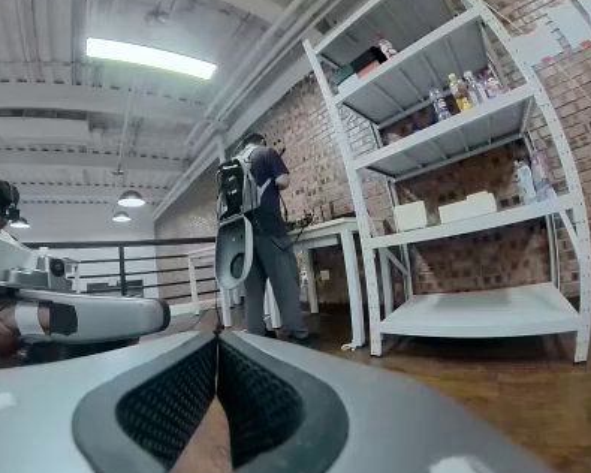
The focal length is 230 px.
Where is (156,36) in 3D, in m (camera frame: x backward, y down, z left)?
(-1.423, -1.959, 1.187)

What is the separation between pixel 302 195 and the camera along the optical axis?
7.223 ft

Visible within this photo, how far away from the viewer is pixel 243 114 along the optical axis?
282.3 centimetres

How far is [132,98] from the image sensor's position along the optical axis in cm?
184.5

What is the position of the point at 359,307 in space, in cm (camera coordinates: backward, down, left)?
(-127.8, 39.0, -36.6)

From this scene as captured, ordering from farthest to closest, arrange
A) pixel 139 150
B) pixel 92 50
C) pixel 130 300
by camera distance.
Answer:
pixel 139 150 → pixel 92 50 → pixel 130 300

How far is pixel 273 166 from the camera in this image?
1335 mm

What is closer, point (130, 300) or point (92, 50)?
point (130, 300)

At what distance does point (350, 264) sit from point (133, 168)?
151.19 inches

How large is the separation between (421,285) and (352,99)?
125.6cm

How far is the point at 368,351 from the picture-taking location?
3.958 ft

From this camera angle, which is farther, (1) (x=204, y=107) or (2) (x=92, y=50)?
(1) (x=204, y=107)

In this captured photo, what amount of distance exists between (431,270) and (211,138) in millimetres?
3293

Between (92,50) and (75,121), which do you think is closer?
(92,50)

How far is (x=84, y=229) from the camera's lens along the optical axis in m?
3.438

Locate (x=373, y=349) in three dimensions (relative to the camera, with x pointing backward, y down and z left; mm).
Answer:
(-1128, 565, -416)

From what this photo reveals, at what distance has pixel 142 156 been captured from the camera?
10.785 ft

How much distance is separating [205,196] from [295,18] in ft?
9.447

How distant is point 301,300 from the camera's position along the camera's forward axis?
7.402 feet

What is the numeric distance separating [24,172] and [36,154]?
875 millimetres

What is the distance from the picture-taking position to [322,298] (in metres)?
2.062

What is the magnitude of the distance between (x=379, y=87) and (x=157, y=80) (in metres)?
2.386

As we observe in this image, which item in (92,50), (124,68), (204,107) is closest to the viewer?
(92,50)
